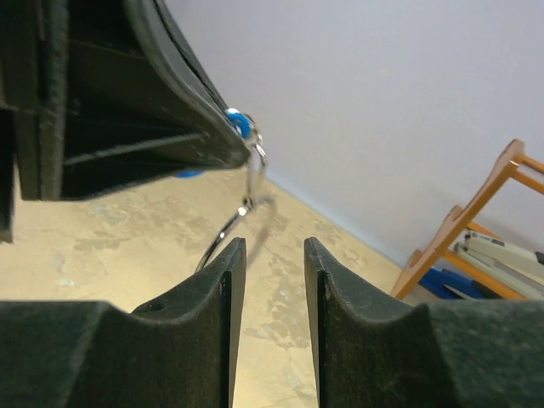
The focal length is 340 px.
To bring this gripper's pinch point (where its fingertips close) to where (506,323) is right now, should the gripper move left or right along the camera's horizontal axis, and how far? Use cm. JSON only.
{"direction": "right", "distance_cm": 2.4}

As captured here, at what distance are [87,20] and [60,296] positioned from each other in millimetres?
430

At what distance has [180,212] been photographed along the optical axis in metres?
0.592

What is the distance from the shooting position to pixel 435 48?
539 millimetres

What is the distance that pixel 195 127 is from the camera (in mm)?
120

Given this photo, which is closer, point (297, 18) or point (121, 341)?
point (121, 341)

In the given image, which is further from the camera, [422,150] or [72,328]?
[422,150]

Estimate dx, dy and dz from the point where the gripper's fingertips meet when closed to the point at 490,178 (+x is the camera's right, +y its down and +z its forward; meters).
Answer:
(0.265, -0.052, 0.261)

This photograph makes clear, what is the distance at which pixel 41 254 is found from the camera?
0.442 m

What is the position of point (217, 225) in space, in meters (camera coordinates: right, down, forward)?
(-0.107, 0.031, 0.594)

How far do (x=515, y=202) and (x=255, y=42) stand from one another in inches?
23.10

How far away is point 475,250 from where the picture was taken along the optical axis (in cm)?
45.0

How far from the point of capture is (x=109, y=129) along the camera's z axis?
0.104 meters

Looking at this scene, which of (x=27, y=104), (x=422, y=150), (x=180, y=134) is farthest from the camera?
(x=422, y=150)

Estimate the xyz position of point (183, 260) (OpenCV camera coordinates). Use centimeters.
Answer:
(-14.4, 7.9, 50.9)

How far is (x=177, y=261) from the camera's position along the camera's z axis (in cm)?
50.4

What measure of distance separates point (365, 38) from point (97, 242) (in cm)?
56.0

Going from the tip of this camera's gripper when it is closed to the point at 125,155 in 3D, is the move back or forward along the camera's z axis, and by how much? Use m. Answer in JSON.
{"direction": "back", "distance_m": 0.028}

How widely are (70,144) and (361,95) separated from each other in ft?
1.996

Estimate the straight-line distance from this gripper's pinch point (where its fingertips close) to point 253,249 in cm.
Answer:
42.6

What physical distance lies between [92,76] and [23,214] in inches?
20.34

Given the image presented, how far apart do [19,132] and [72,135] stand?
0.019 meters

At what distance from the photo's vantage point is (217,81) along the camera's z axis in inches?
31.48

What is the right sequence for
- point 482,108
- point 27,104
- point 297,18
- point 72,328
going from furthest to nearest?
point 297,18, point 482,108, point 27,104, point 72,328

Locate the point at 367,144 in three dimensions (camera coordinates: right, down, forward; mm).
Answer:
(177, -125, 655)

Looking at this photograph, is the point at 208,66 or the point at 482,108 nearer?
the point at 482,108

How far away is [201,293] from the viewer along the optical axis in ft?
0.279
